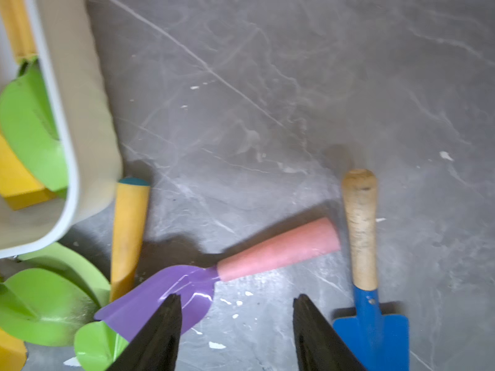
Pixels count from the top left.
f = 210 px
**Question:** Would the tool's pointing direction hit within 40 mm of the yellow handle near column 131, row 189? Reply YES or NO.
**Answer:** NO

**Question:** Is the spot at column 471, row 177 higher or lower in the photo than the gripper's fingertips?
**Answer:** In the photo, the spot at column 471, row 177 appears higher than the gripper's fingertips.

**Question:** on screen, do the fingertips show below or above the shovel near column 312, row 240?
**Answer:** In the photo, the fingertips are below the shovel near column 312, row 240.

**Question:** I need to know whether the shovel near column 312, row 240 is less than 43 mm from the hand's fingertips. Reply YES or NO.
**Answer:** NO

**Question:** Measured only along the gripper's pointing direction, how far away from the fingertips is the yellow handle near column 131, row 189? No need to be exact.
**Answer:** The along-axis distance from the fingertips to the yellow handle near column 131, row 189 works out to 87 mm.

